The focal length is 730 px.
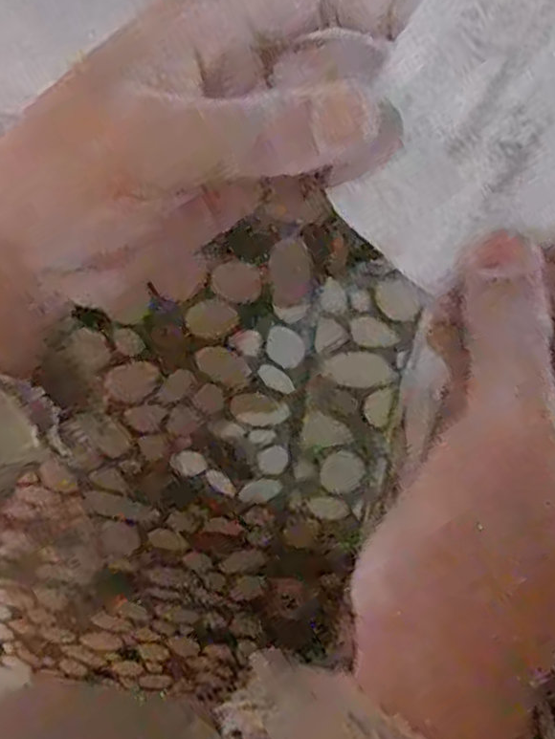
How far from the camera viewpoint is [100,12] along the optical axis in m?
0.304

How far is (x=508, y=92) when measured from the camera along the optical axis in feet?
0.552

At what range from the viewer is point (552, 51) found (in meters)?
0.162

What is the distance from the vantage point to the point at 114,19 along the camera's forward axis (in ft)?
1.006

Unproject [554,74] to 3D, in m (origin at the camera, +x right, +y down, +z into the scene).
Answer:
(0.061, -0.065, 0.164)

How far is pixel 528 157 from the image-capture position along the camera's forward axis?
0.174 meters

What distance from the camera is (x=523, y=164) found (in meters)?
0.175

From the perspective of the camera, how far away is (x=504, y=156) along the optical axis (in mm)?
175

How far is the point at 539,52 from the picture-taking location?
16.3cm

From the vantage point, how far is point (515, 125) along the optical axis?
0.562 ft

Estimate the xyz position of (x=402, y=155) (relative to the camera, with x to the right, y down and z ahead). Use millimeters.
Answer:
(32, -54, 186)

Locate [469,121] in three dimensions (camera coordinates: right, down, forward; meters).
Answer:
(0.045, -0.058, 0.175)
